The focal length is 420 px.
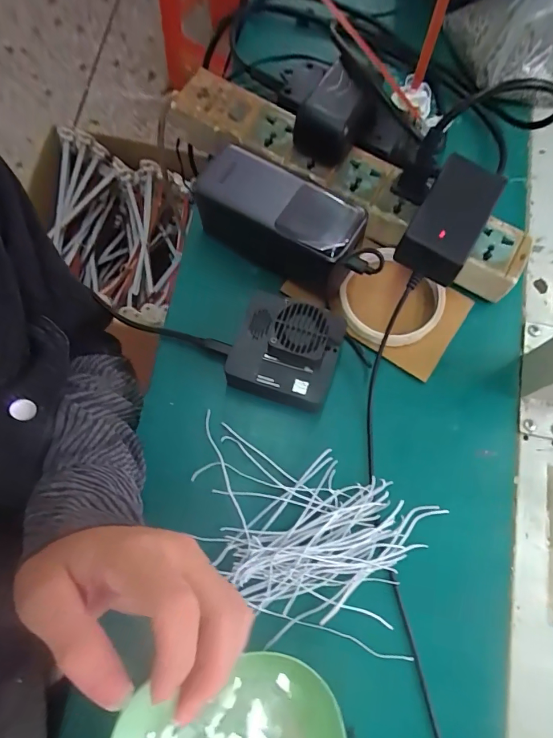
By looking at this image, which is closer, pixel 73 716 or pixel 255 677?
pixel 255 677

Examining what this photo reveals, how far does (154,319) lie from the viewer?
0.909 m

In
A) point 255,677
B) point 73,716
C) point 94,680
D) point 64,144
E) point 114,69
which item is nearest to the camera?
point 94,680

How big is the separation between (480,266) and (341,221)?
0.122 metres

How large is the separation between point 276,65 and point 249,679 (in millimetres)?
517

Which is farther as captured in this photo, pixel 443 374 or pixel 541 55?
pixel 541 55

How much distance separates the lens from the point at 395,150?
15.17 inches

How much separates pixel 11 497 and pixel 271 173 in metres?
0.297

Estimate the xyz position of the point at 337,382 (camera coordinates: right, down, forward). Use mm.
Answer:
(52, 14, 353)

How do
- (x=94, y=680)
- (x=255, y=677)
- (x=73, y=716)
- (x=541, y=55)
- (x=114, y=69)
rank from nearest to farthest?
(x=94, y=680) < (x=255, y=677) < (x=73, y=716) < (x=541, y=55) < (x=114, y=69)

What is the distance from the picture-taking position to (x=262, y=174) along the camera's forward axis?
34.6cm

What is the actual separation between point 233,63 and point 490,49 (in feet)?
0.788

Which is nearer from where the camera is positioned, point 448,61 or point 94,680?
point 94,680

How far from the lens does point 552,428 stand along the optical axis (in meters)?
0.334

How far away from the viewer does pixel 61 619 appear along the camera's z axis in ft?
0.563

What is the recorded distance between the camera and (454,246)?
302mm

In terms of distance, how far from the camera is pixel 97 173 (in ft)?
3.481

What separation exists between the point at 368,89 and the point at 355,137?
34mm

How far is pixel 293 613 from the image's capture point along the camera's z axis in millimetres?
278

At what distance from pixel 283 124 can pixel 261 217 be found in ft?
0.352

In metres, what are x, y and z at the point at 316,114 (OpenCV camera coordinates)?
(0.032, -0.196, 0.358)

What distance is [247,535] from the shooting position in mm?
296

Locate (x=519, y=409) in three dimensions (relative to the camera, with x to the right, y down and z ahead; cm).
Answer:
(20.2, 3.6, 34.1)
